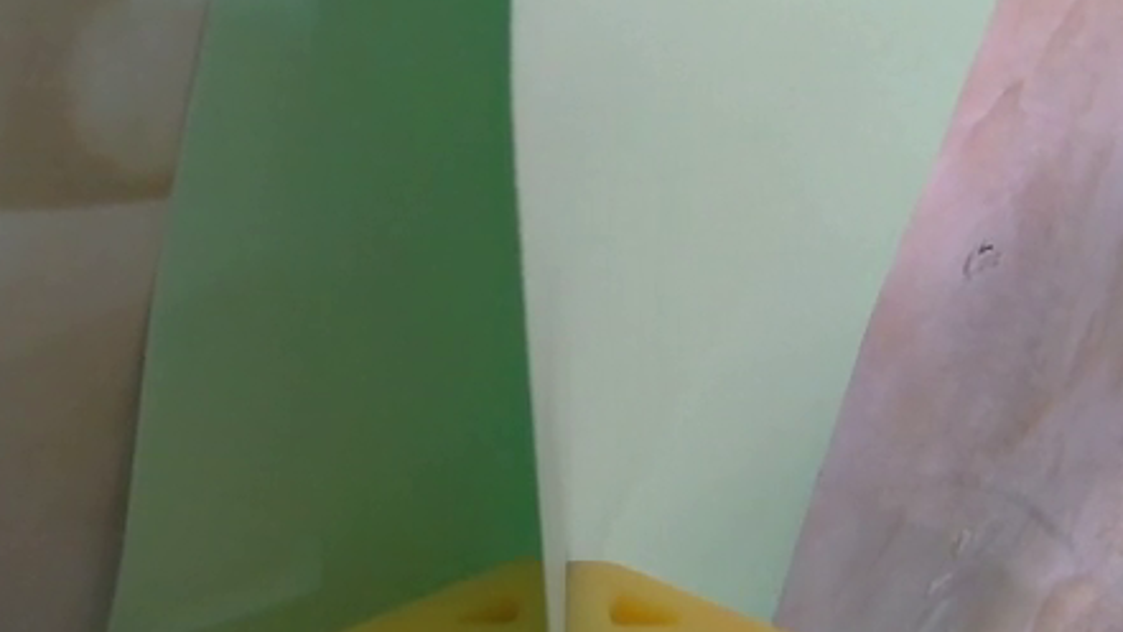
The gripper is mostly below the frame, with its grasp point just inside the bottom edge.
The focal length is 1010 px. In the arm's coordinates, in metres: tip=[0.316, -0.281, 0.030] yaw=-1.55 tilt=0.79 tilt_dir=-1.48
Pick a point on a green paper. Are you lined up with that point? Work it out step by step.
Green paper: pixel (334, 465)
Spot straight below the gripper: (487, 550)
Error right in the image: about -0.015 m
Error up in the image: about 0.016 m
Image right, in the arm's axes = (cos(yaw), sin(yaw)) = (cos(-1.55), sin(-1.55)) = (0.021, -1.000)
Image up, in the arm's axes = (-sin(yaw), cos(yaw)) = (1.000, 0.021)
Move = error right * image right + error up * image up = -0.015 * (0.021, -1.000) + 0.016 * (1.000, 0.021) = (0.016, 0.015) m
Target = tip + move = (0.316, -0.281) + (0.016, 0.015) = (0.332, -0.266) m
Length of the move = sqrt(0.016^2 + 0.015^2) = 0.022 m
Lined up (within 0.02 m)? 0.022 >= 0.02, so no
